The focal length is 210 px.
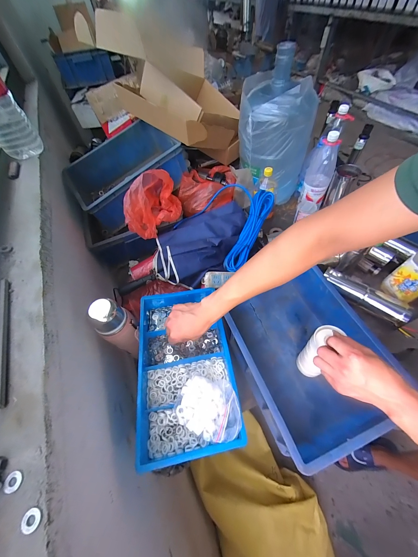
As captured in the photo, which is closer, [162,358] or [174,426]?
[174,426]

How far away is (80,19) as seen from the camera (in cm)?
76.2

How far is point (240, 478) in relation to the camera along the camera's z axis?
757 millimetres

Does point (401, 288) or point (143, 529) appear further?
point (401, 288)

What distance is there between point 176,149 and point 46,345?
69.5 cm

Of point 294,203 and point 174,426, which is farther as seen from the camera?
point 294,203

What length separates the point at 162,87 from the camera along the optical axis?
785 mm

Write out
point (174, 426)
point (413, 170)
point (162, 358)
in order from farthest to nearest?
point (162, 358) > point (174, 426) > point (413, 170)

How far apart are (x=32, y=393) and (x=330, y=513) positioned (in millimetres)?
1228

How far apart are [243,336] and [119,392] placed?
361 millimetres

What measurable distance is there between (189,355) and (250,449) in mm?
599

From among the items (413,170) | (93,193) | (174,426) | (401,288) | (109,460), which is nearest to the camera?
(413,170)

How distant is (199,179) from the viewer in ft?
2.910

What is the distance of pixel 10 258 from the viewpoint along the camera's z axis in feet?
1.387

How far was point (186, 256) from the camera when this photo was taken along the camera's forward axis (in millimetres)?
672

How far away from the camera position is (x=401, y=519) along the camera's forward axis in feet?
2.733

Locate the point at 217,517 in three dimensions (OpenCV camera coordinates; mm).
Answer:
(27, 780, 690)

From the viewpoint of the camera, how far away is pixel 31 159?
25.29 inches

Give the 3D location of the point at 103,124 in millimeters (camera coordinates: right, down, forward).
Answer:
(-504, -736, 1011)

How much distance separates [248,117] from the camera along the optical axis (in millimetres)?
765

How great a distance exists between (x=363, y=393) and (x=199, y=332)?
29.4 cm

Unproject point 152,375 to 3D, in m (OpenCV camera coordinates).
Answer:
(-0.132, 0.223, 0.489)

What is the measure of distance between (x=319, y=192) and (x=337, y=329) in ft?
2.012
